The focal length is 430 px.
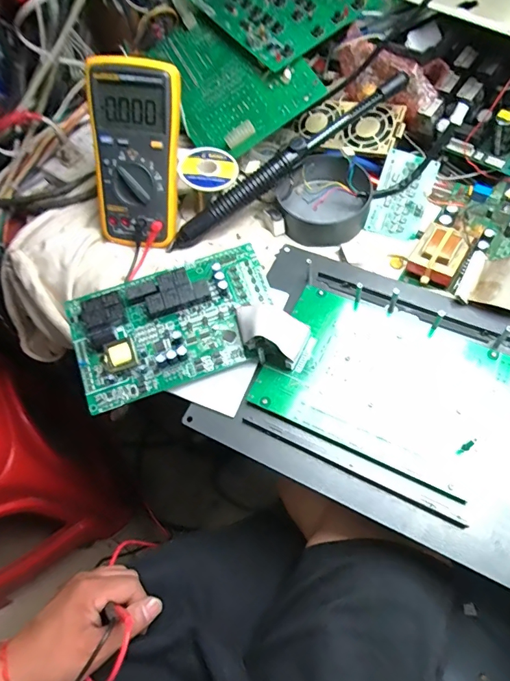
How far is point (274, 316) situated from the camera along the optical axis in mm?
400

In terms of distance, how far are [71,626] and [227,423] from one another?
0.700ft

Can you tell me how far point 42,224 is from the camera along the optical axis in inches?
19.63

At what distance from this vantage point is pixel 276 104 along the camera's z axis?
19.83 inches

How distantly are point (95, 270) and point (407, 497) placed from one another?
0.385 meters

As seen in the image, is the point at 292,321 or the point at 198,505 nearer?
the point at 292,321

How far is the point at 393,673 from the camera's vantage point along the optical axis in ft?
1.130

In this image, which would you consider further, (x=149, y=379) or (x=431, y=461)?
(x=149, y=379)

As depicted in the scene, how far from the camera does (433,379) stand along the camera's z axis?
39.7cm

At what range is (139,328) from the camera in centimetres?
42.3

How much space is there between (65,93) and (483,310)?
0.565m

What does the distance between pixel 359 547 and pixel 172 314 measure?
0.923 ft

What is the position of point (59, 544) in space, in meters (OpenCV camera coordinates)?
(-0.365, 0.380, 0.810)

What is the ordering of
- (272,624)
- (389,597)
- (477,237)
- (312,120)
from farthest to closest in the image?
(312,120) > (477,237) > (272,624) > (389,597)

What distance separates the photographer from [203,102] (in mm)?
522

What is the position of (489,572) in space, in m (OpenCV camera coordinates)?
(0.179, 0.177, 0.331)

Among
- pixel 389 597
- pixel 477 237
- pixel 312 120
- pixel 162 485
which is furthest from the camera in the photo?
pixel 162 485

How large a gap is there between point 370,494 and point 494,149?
1.336 ft

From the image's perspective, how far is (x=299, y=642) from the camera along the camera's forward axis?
376 millimetres

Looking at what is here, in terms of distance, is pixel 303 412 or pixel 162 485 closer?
pixel 303 412

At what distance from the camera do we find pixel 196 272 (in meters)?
0.443

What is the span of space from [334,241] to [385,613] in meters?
0.362

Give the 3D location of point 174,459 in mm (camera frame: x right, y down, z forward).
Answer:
(-184, 272, 999)
